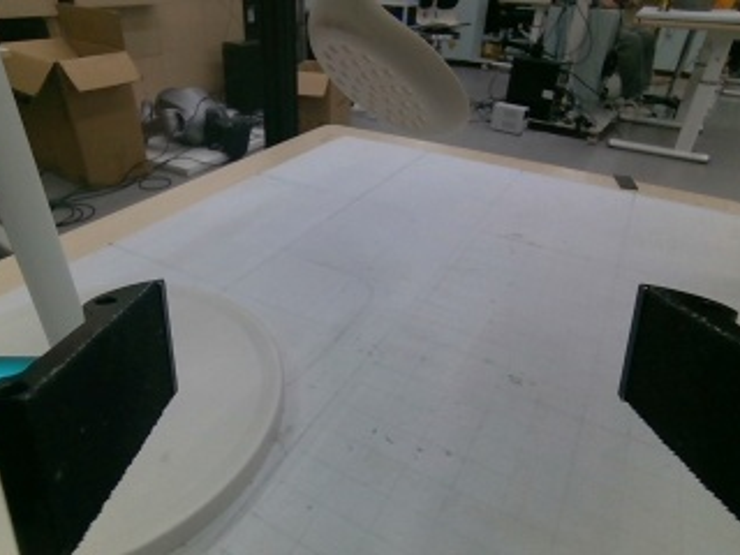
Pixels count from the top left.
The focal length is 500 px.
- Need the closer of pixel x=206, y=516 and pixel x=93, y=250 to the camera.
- Pixel x=206, y=516
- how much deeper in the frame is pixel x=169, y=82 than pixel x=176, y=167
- 15.0 in
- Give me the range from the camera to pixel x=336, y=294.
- 14.9 in
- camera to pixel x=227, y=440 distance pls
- 9.6 in
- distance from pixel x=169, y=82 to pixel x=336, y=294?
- 112.9 in
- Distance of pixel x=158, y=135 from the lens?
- 104.4 in
